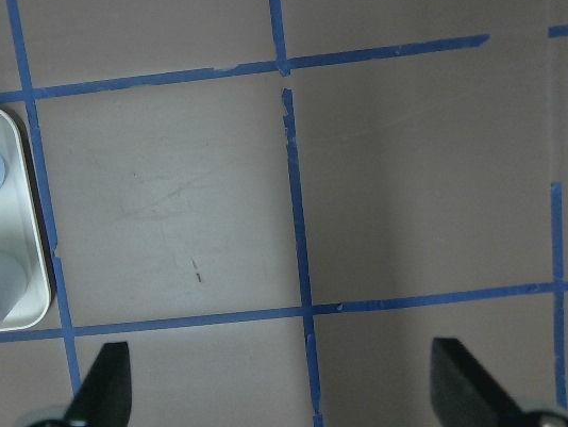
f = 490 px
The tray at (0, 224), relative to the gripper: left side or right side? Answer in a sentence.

That's left.

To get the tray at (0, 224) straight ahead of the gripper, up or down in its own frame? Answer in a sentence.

Go down.

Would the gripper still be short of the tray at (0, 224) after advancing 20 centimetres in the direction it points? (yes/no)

yes

